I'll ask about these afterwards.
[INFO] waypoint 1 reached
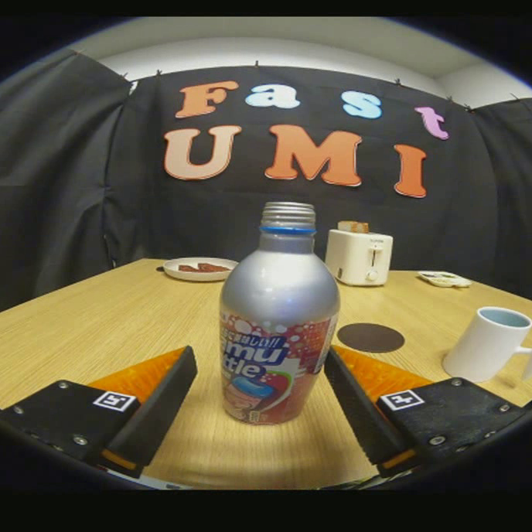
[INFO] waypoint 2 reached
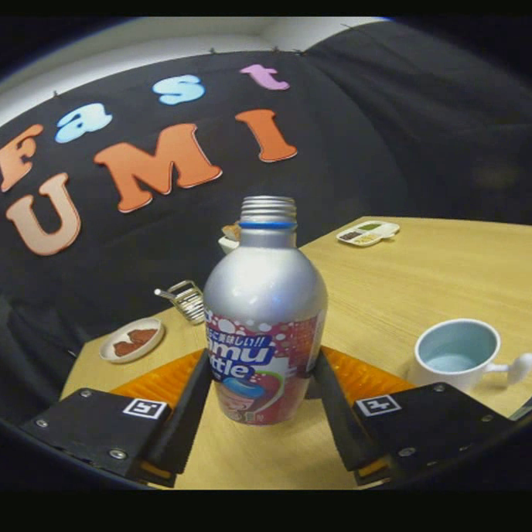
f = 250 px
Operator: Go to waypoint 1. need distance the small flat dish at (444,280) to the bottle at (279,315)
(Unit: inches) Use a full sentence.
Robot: The straight-line distance between the small flat dish at (444,280) and the bottle at (279,315) is 26.0 inches.
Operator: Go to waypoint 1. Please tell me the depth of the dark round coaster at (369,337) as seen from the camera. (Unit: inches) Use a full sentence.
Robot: The dark round coaster at (369,337) sits 11.7 inches from the camera.
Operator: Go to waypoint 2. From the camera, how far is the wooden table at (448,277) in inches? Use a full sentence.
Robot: The camera is separated from the wooden table at (448,277) by 12.2 inches.
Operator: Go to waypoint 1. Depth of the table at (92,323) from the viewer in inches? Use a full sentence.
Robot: The camera sees the table at (92,323) at a depth of 12.0 inches.
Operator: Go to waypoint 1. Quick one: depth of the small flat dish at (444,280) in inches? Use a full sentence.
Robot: The image puts the small flat dish at (444,280) at a depth of 21.3 inches.
